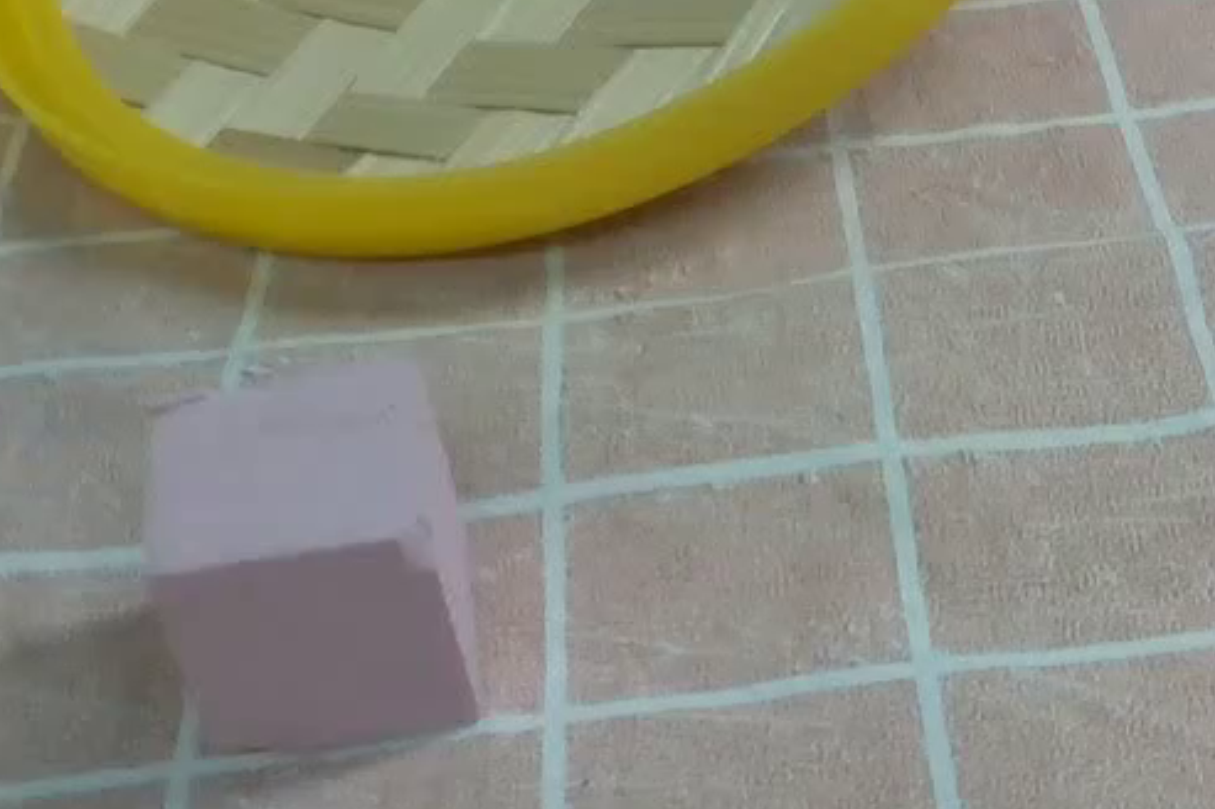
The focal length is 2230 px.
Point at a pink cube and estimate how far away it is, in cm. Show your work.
Location: (309, 561)
Edges: (273, 378), (342, 747)
Apparent span = sqrt((342 - 273)^2 + (747 - 378)^2) = 375 px
Actual span ≈ 4.8 cm
Depth = focal length * actual span / apparent span = 2230 * 4.8 / 375 = 28.5 cm
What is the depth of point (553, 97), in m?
0.371
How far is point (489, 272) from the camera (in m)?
0.358
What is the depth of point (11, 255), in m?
0.376
